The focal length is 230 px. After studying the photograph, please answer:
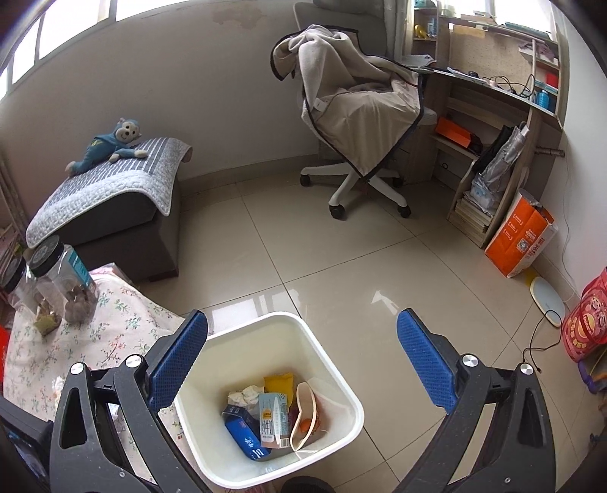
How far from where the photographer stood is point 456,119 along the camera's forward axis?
0.998m

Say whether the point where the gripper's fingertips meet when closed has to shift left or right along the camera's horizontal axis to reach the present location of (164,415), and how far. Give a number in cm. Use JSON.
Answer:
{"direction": "left", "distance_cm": 18.6}

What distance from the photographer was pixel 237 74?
0.858 m

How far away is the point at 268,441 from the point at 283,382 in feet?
0.454

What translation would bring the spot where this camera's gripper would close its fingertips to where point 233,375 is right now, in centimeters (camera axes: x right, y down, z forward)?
(-13.3, 20.4, 25.0)

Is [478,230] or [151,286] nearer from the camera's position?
[151,286]

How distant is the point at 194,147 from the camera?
3.293ft

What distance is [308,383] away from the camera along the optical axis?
41.6 centimetres

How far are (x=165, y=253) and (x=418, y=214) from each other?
1077 mm

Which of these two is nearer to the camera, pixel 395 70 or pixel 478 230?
pixel 395 70

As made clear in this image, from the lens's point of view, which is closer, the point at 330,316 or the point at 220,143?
the point at 330,316

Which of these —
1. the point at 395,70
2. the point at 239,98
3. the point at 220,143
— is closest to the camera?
the point at 395,70

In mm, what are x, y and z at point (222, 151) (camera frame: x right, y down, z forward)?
(-421, -496, 1087)

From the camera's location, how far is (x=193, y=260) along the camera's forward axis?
0.784m

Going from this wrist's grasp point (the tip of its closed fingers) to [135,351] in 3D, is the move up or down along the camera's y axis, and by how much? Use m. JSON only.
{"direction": "down", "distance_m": 0.128}

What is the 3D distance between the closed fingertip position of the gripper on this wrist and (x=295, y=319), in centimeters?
21.8

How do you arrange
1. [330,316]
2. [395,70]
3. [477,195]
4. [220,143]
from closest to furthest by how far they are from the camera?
[330,316] < [395,70] < [477,195] < [220,143]

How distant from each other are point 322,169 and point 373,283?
665 millimetres

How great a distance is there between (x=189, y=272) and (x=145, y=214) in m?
0.283

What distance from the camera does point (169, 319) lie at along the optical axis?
16.03 inches

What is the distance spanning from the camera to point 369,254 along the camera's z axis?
32.56 inches

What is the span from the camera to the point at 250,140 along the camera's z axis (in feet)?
3.663

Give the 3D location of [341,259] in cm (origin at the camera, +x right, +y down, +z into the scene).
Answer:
(13.0, 4.1, 80.7)

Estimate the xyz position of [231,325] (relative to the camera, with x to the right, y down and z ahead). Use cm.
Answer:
(-20.1, 21.7, 61.1)

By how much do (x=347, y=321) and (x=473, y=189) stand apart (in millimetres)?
836

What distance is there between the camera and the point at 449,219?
99.9 cm

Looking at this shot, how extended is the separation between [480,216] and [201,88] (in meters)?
1.409
